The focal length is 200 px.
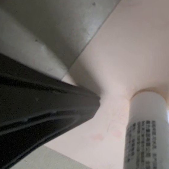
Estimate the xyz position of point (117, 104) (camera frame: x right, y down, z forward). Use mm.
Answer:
(21, 12, 128)

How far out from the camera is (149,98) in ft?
0.37

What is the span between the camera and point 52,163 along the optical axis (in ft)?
0.59

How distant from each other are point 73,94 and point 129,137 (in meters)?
0.04

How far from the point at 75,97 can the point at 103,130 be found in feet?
0.14

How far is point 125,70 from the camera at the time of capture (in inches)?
4.49

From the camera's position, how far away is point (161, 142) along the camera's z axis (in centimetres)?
9.1

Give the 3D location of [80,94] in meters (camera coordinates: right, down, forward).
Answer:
(-0.001, 0.005, 0.117)

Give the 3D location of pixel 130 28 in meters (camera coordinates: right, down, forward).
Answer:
(0.023, -0.026, 0.101)

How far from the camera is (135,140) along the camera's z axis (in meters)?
0.10

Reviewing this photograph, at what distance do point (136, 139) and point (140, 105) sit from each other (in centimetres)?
2.2

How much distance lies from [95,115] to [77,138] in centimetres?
2.7

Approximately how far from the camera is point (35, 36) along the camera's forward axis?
0.393ft

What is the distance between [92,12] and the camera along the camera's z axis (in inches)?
4.06

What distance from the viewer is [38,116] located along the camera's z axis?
100 mm

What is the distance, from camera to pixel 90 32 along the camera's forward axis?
109mm

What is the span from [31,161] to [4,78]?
110mm
